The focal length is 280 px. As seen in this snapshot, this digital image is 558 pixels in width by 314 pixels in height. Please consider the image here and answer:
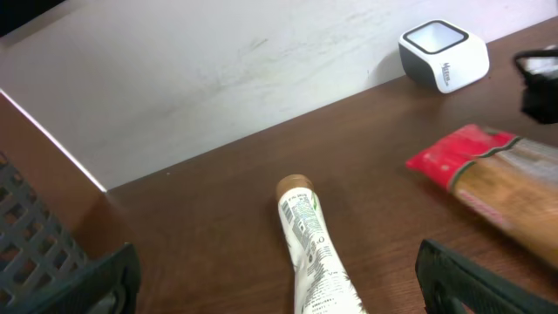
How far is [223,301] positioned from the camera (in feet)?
0.982

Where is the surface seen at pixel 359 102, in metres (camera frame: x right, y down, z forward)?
(0.155, -0.109, 0.555)

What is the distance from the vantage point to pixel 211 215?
17.49 inches

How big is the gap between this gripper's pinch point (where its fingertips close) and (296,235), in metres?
0.198

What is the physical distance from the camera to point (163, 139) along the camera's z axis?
65.2 cm

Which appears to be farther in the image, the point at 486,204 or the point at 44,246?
the point at 44,246

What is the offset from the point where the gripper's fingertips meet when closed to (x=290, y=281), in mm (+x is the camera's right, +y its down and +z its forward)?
(11, 91, 191)

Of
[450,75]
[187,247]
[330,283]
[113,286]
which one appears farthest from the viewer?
[450,75]

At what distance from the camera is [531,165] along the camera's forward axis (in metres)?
0.231

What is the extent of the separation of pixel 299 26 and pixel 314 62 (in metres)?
0.073

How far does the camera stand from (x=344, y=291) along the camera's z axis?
0.709 feet

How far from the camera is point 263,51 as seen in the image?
1.818 feet

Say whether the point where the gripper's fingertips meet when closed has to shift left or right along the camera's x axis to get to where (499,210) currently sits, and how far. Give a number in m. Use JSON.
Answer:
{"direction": "right", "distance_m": 0.179}

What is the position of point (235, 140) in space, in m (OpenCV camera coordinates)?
(-0.103, -0.039, 0.654)

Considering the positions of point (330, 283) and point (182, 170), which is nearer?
point (330, 283)

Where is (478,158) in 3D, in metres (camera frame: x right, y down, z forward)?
(0.186, 0.000, 0.264)

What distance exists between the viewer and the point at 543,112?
0.263m

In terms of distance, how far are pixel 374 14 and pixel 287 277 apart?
0.481m

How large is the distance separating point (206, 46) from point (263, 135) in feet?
0.688

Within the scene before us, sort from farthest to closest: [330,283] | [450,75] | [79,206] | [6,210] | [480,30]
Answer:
[79,206] → [480,30] → [450,75] → [6,210] → [330,283]

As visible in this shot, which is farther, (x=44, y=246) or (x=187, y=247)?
(x=187, y=247)

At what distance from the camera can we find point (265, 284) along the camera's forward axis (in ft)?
0.966

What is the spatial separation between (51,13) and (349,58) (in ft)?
1.858

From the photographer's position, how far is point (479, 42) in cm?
42.8

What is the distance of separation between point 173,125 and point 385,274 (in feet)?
1.761

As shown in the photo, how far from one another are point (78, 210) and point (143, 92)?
12.39 inches

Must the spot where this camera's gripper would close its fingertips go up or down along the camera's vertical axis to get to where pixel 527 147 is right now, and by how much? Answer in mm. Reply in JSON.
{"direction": "up", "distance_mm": 43}
